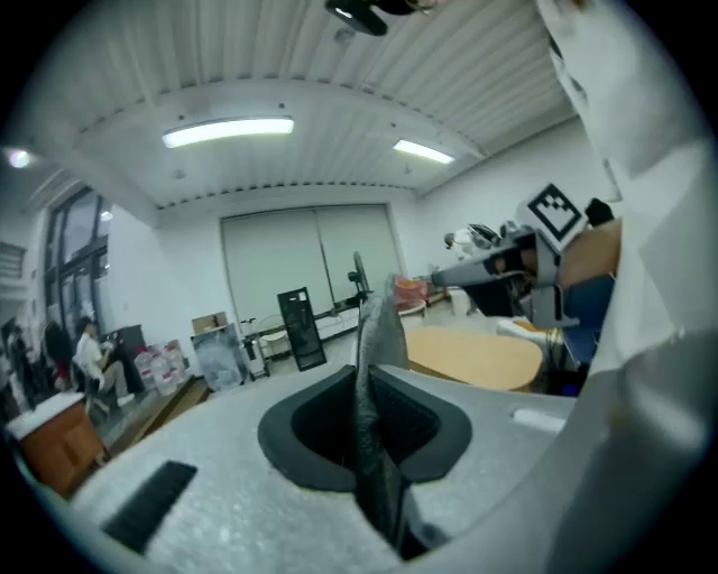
In this photo, of point column 485, row 275 and point column 264, row 288, the one closer to the camera is point column 485, row 275.
The additional distance from the camera to point column 379, row 244, beyond point column 460, row 140, is 1.87 metres.
Judging by eye, point column 237, row 158 is 1.74 metres from the camera.
